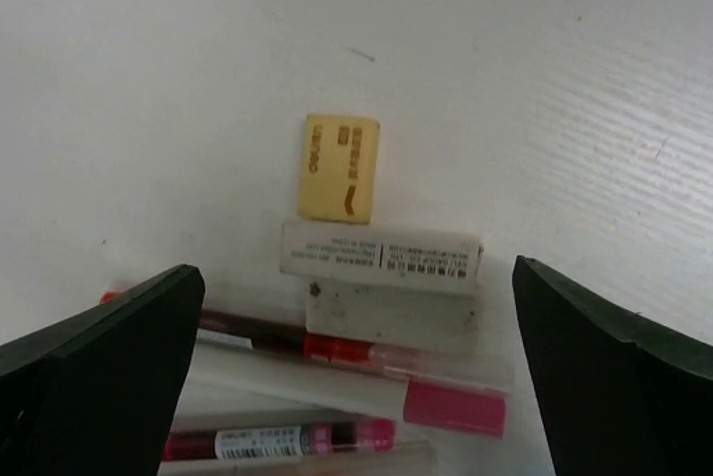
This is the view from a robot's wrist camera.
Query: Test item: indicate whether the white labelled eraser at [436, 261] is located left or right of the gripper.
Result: Right
